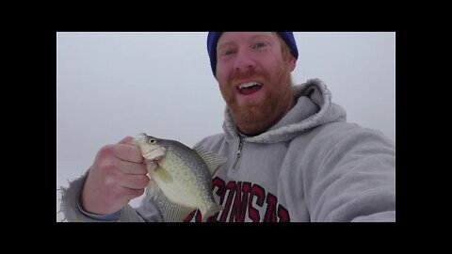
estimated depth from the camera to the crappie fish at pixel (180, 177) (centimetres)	97.3
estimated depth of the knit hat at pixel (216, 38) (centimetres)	110.6
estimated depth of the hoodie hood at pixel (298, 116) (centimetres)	104.9
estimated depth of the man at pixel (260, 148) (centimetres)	105.9
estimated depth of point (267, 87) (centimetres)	108.9
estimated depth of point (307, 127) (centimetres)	99.9
